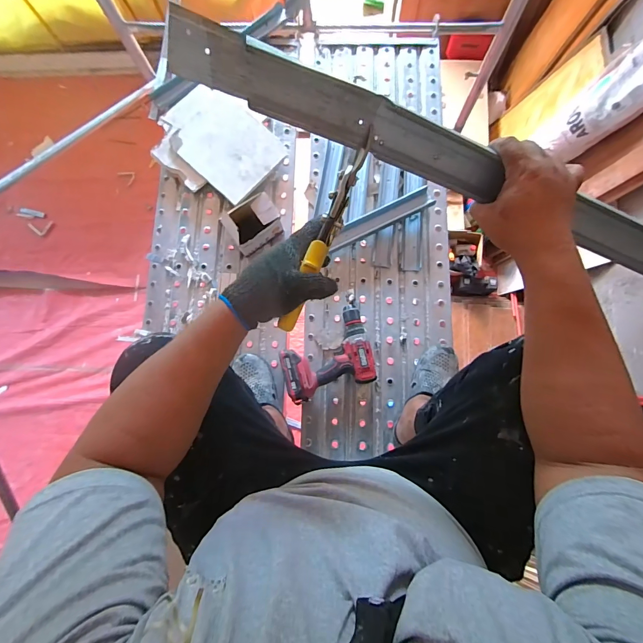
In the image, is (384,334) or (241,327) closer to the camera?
(241,327)

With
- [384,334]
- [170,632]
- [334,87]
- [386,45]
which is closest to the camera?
[170,632]

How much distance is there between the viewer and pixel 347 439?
0.836 metres

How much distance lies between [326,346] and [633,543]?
67.8 centimetres

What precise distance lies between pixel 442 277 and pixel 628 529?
711 millimetres

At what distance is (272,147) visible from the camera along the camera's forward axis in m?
0.938

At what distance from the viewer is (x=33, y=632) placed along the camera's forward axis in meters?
0.188

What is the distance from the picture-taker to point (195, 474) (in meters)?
0.434

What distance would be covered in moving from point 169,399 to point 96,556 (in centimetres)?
14.8

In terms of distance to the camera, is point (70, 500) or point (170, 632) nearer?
point (170, 632)

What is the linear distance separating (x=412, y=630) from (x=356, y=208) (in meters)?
0.892

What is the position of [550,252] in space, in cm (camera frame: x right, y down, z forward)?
(23.2, -6.9, 34.9)

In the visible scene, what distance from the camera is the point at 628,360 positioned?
6.842ft

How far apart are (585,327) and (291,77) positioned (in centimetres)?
37.4

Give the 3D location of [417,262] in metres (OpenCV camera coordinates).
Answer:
(0.252, -0.154, 0.906)

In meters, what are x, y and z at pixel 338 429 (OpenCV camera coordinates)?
(0.043, 0.264, 0.843)

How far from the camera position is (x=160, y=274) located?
0.924m

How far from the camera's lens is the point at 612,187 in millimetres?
2132

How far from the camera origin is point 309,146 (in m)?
0.982

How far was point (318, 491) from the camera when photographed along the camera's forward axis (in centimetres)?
37.3

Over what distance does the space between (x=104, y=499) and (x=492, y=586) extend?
1.016 feet

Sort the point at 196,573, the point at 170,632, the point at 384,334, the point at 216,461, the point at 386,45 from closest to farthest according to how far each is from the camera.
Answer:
the point at 170,632 < the point at 196,573 < the point at 216,461 < the point at 384,334 < the point at 386,45
